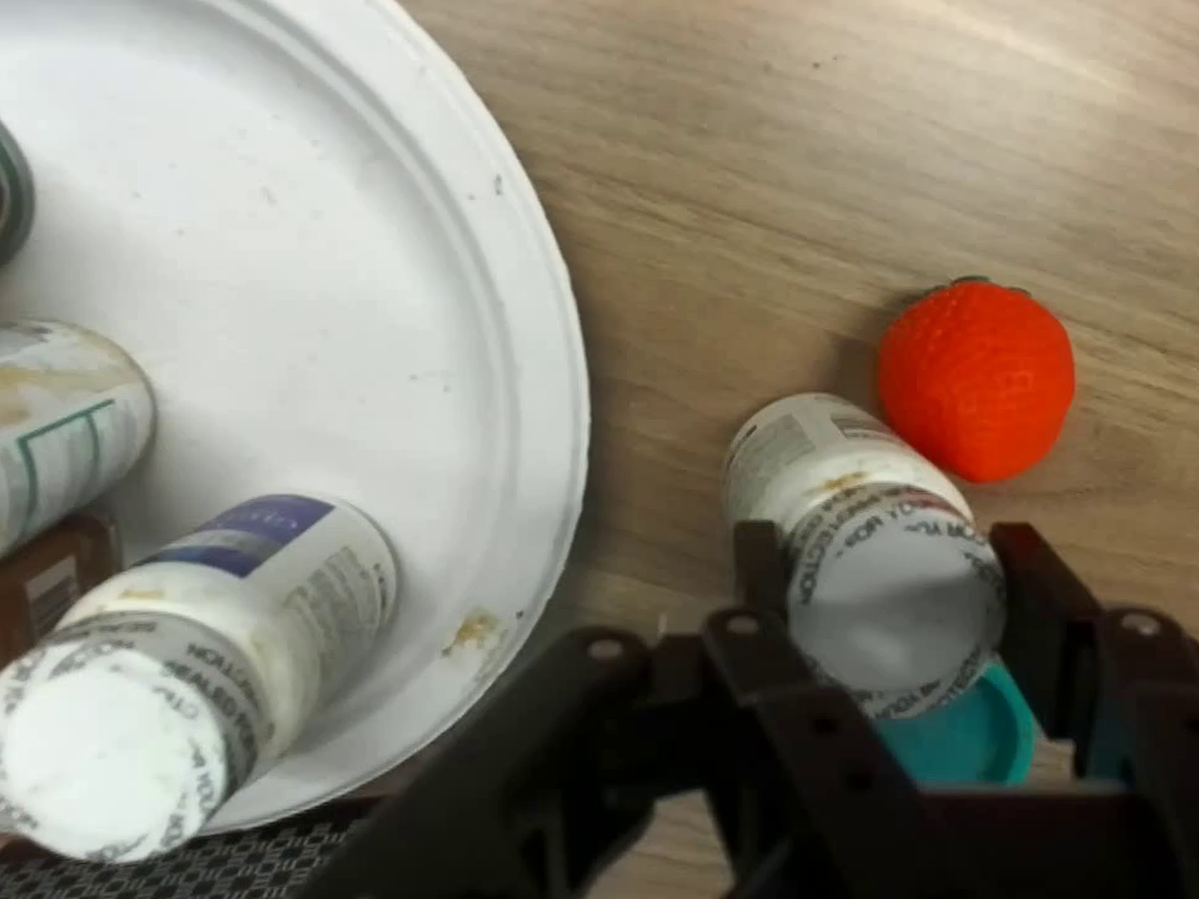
Input: Let's figure out how wide the stained white bottle at <152, 707> is. In centimetres, please. Return JSON.
Output: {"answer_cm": 4.3}
Input: The stained white bottle at <152, 707> and the white plate at <292, 235>: distance? In centimetres, please. Return JSON.
Output: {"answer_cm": 11.0}
